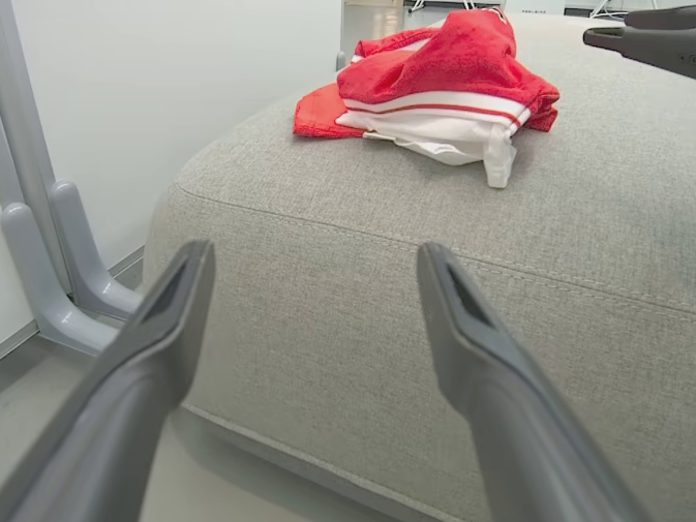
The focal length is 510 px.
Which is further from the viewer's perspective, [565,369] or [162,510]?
[162,510]

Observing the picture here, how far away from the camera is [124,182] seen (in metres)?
0.694

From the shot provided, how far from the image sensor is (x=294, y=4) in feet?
3.303

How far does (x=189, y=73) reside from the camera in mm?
768

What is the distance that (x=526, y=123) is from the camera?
1.368ft

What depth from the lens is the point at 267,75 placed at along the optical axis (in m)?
0.979

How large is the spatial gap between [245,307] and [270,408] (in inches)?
3.71

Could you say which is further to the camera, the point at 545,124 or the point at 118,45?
the point at 118,45

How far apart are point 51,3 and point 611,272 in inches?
23.75

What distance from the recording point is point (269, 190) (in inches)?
14.94

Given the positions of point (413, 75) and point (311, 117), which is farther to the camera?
point (311, 117)

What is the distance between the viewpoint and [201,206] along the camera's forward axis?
1.284ft

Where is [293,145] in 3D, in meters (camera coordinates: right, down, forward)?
(-0.045, -0.096, 0.415)

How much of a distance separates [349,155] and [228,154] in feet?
0.347

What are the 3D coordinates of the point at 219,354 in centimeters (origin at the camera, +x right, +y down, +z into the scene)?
(-10.3, 7.6, 40.9)

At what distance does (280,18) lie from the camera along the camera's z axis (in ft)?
3.194

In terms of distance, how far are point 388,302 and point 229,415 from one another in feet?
0.664
